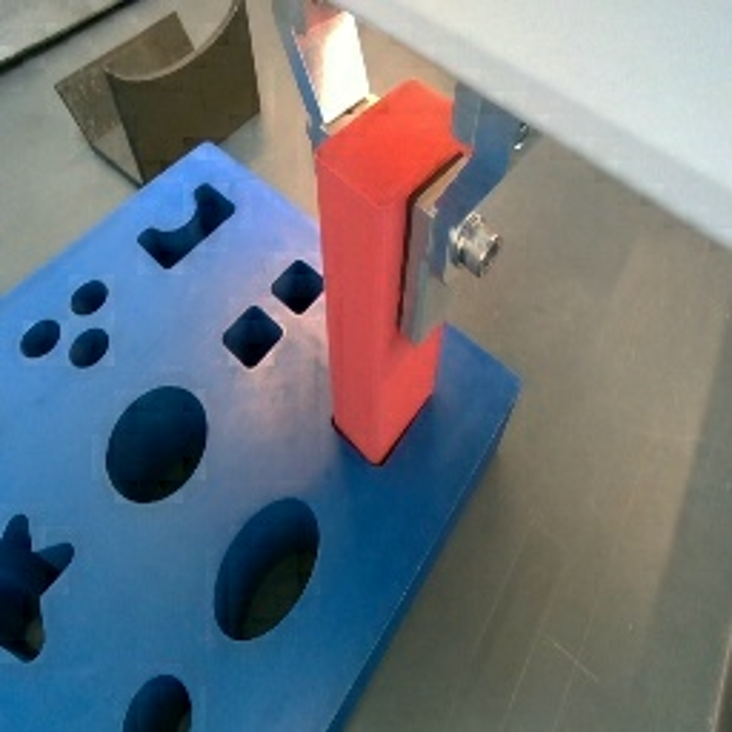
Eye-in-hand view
Query: Which would the camera see as farther away: pixel (50, 607) or pixel (684, 498)? Answer in JSON.
Result: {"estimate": "pixel (684, 498)"}
Query: Let me know the depth of pixel (138, 684). Report lengths in cm. No need to be exact. Answer in JSON.
Result: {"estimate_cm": 15}
Query: What is the direct line distance between pixel (684, 498) and pixel (50, 607), in cm? No need to be exact. Answer in JSON.
Result: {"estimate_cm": 29}
Query: How far are pixel (98, 704) and pixel (447, 596) from each other, in cm? No need to be exact. Answer in JSON.
Result: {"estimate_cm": 14}
Query: Check whether pixel (98, 704) lies at a greater depth than pixel (447, 596). Answer in JSON.
Result: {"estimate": false}
Query: Estimate how far from the lens pixel (538, 436) is. Report lengths in cm. No need to be exact. Answer in JSON.
Result: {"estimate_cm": 25}
